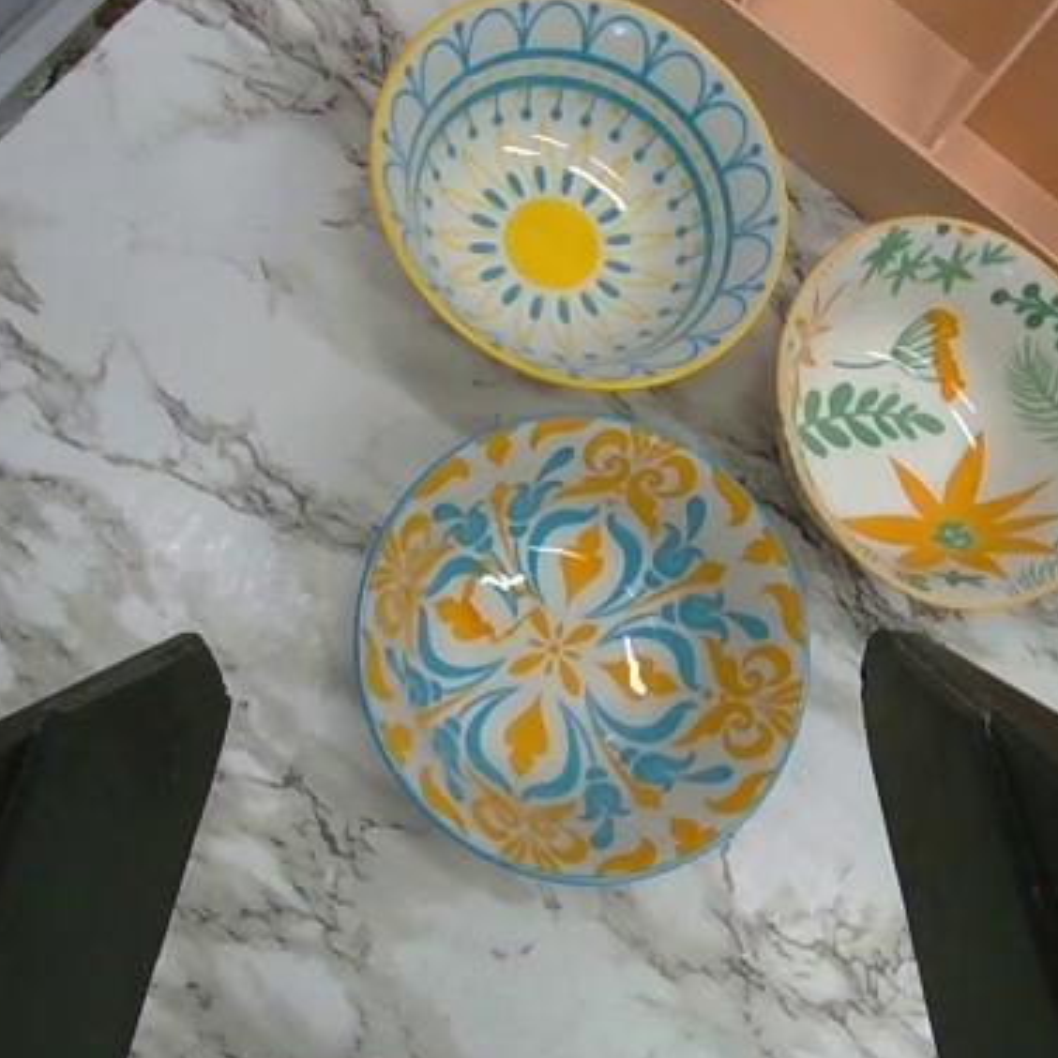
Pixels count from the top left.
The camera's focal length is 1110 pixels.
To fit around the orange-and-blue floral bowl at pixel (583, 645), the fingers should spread 120 mm.
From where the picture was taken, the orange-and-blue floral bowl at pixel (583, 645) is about 329 mm away.
